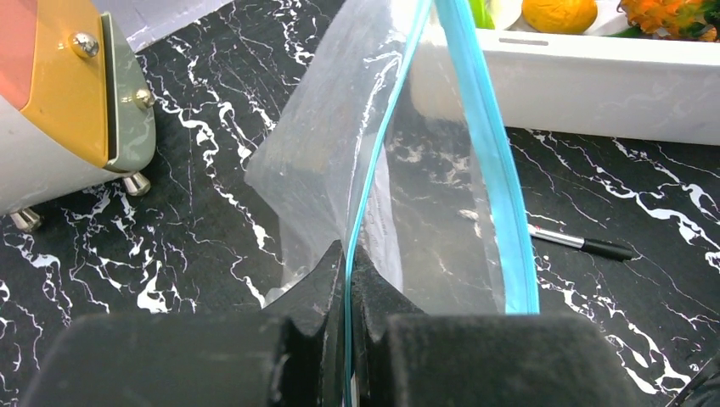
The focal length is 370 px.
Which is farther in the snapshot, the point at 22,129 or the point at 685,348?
the point at 685,348

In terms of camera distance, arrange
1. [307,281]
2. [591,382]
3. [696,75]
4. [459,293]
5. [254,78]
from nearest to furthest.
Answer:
[591,382] → [307,281] → [459,293] → [696,75] → [254,78]

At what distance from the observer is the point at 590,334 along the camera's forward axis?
1.29 inches

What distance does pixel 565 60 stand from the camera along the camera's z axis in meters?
0.28

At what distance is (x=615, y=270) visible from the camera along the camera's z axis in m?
0.35

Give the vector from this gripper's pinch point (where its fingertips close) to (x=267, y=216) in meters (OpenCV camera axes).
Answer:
(-0.090, -0.008, 0.246)

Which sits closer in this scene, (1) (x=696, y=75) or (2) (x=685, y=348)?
(1) (x=696, y=75)

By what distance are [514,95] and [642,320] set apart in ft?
0.78

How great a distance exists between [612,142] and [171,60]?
56.7 centimetres

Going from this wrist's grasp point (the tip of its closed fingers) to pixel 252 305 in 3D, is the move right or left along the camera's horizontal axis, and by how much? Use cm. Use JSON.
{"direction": "left", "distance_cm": 9.6}

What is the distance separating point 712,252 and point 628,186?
0.09 m

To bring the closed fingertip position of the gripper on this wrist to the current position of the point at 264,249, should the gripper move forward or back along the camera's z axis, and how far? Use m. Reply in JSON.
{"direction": "forward", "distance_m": 0.232}

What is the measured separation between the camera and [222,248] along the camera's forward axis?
385 mm

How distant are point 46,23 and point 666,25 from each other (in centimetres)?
60.4

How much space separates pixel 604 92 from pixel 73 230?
561 millimetres

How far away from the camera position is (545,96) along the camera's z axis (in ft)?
1.13

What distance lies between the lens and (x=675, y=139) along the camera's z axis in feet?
1.25

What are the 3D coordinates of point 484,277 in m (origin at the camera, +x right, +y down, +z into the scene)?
(0.090, 0.049, 0.252)

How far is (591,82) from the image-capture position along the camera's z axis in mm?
315

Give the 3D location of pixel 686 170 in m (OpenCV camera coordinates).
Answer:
(0.351, -0.038, 0.382)

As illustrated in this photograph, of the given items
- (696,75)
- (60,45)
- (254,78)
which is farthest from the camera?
(254,78)

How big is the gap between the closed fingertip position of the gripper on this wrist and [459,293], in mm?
134

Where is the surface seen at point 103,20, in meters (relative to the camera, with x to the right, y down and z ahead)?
(-0.281, -0.209, 0.407)

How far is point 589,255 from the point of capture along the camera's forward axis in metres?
0.35

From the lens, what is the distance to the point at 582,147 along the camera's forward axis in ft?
1.32

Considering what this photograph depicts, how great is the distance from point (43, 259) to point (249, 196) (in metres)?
0.23

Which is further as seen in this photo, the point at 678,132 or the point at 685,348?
the point at 678,132
